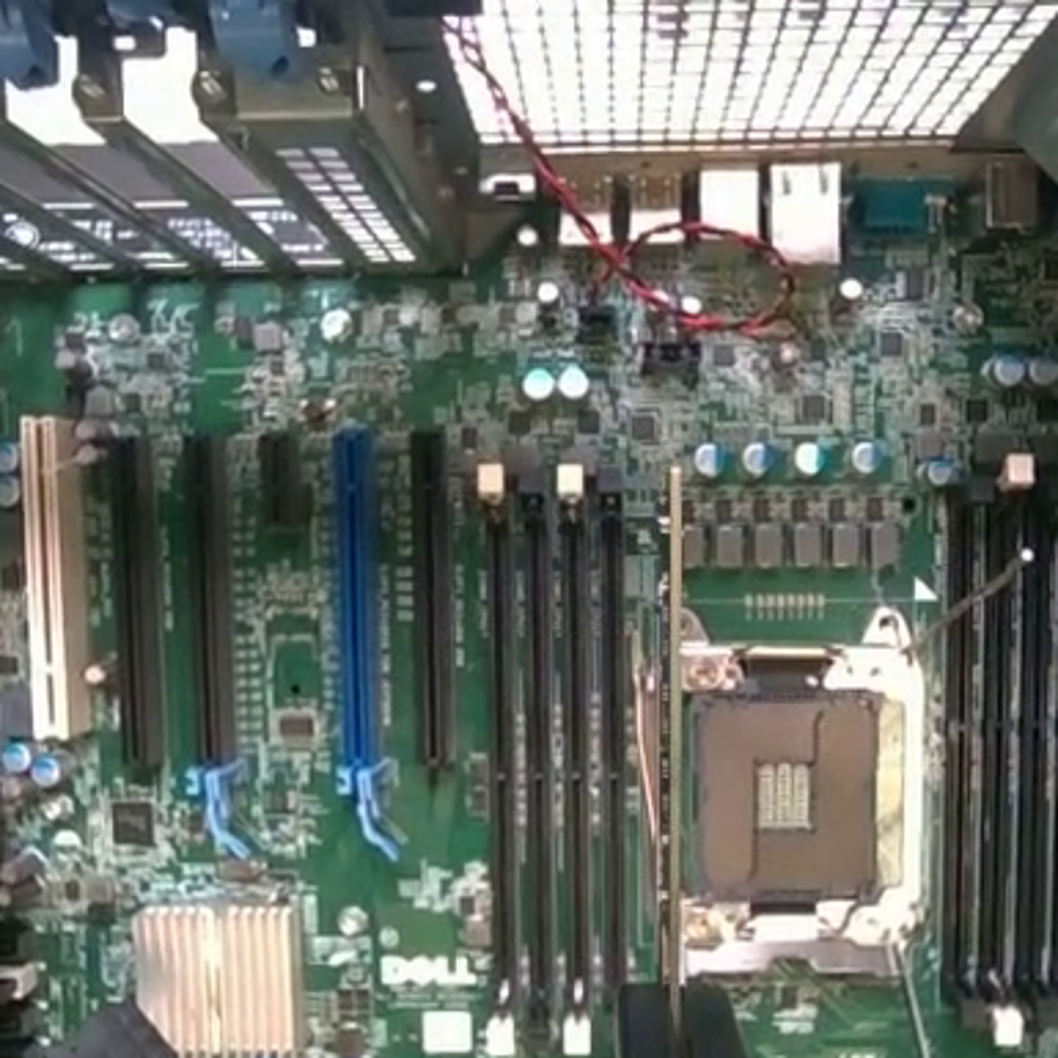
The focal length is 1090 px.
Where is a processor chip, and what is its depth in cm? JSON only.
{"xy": [790, 762], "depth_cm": 30.2}
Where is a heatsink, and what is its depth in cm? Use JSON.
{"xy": [215, 968], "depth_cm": 30.4}
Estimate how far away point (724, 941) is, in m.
0.30
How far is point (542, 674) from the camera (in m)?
0.30
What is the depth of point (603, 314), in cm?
27.7
